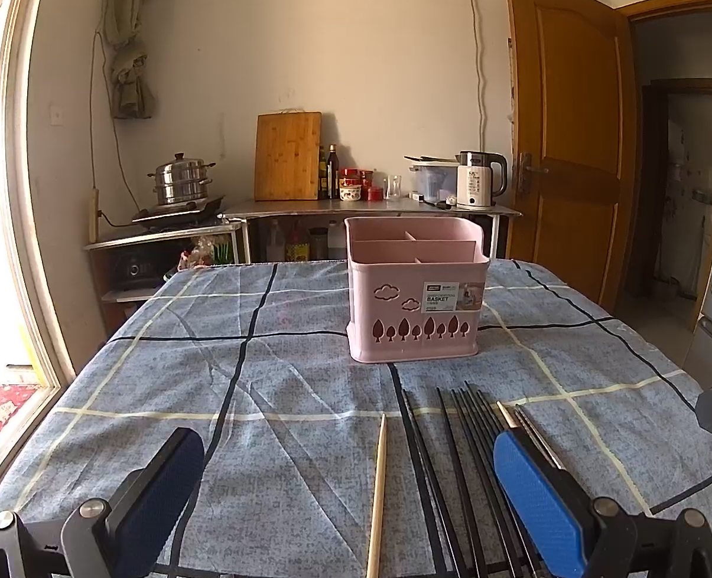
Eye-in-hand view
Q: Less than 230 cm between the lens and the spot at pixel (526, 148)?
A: yes
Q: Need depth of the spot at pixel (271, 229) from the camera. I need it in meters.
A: 1.654
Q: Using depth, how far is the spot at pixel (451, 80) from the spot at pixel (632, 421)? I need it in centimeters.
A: 180.2
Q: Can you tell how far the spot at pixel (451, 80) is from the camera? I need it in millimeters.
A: 1593
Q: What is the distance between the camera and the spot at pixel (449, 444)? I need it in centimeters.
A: 26.1
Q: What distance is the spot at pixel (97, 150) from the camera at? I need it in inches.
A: 49.2
